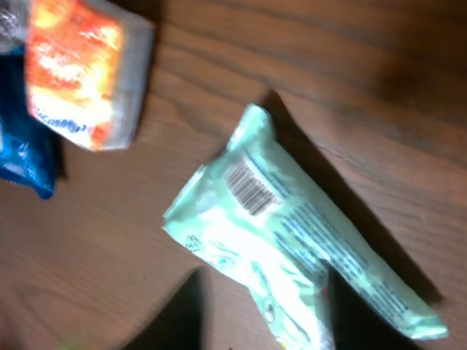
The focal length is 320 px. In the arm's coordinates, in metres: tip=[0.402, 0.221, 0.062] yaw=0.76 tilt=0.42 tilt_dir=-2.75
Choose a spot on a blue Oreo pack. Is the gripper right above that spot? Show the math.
Blue Oreo pack: pixel (17, 140)
Going straight down, the gripper lands at: (293, 229)
Error right in the picture ≈ -0.172 m
Error up in the picture ≈ 0.027 m
Picture right, in the arm's axes = (cos(yaw), sin(yaw)) = (cos(0.76), sin(0.76)) = (0.725, 0.689)
Picture up, in the arm's axes = (-sin(yaw), cos(yaw)) = (-0.689, 0.725)
Move = error right · picture right + error up · picture up = -0.172 · (0.725, 0.689) + 0.027 · (-0.689, 0.725) = (-0.143, -0.099) m
Goal = tip + move = (0.402, 0.221) + (-0.143, -0.099) = (0.259, 0.122) m
Distance to move = √((-0.143)² + (-0.099)²) = 0.174 m
Lined up (within 0.02 m)? 0.174 ≥ 0.02, so no
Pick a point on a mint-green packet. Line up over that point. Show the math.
Mint-green packet: pixel (253, 218)
Going straight down, the gripper lands at: (293, 229)
Error right in the picture ≈ -0.018 m
Error up in the picture ≈ 0.003 m
Picture right, in the arm's axes = (cos(yaw), sin(yaw)) = (cos(0.76), sin(0.76)) = (0.725, 0.689)
Picture up, in the arm's axes = (-sin(yaw), cos(yaw)) = (-0.689, 0.725)
Move = error right · picture right + error up · picture up = -0.018 · (0.725, 0.689) + 0.003 · (-0.689, 0.725) = (-0.015, -0.010) m
Goal = tip + move = (0.402, 0.221) + (-0.015, -0.010) = (0.387, 0.211) m
Distance to move = √((-0.015)² + (-0.010)²) = 0.018 m
Already lined up (within 0.02 m)? 0.018 < 0.02, so yes
